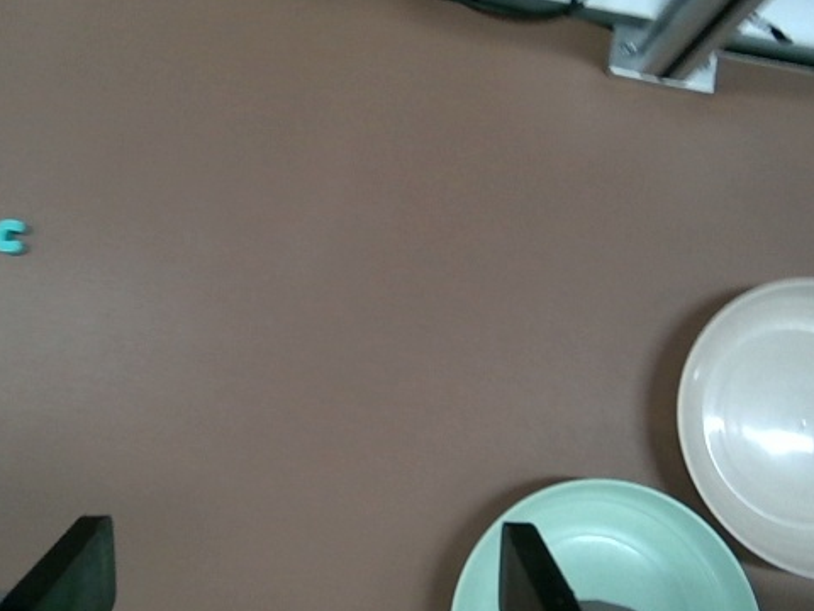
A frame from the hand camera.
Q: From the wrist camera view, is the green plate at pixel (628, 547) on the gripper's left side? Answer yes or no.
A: no
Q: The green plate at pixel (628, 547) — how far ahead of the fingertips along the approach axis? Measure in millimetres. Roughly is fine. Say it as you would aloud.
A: two hundred fifty-one millimetres
